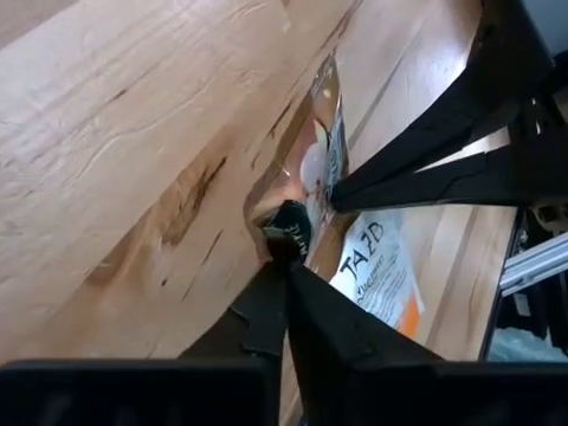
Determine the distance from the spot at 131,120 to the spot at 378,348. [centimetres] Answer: 7.2cm
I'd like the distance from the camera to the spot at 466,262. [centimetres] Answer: 26.9cm
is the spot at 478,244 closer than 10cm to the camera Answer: No
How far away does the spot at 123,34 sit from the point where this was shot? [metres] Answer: 0.086m
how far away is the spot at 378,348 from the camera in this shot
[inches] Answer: 2.5in
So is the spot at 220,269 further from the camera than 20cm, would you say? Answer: No
